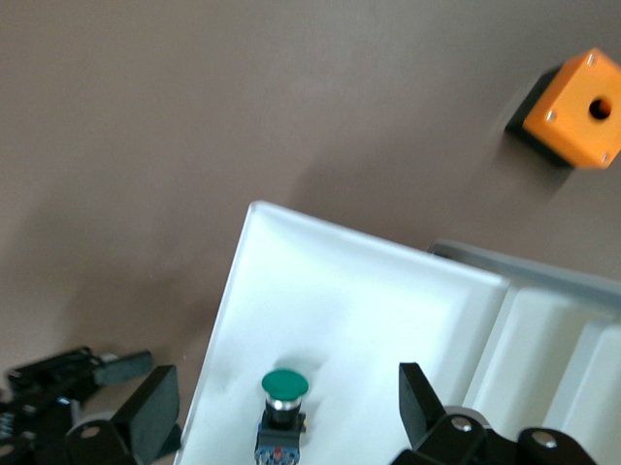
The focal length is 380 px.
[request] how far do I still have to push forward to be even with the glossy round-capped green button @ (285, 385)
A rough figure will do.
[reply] About 5 inches.
